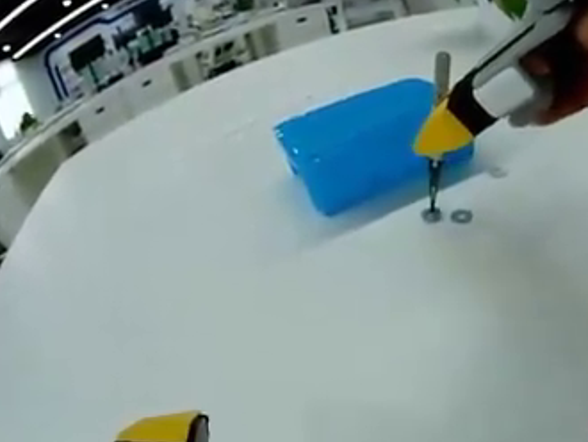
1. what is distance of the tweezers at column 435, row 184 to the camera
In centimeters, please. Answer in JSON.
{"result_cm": 26.2}
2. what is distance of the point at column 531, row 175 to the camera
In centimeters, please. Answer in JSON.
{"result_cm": 27.0}
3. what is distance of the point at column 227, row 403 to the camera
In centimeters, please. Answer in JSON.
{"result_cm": 20.7}
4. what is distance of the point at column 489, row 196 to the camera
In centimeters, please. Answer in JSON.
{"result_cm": 26.7}
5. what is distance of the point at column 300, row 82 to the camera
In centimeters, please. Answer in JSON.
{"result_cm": 68.6}
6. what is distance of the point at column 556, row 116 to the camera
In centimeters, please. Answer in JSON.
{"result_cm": 19.1}
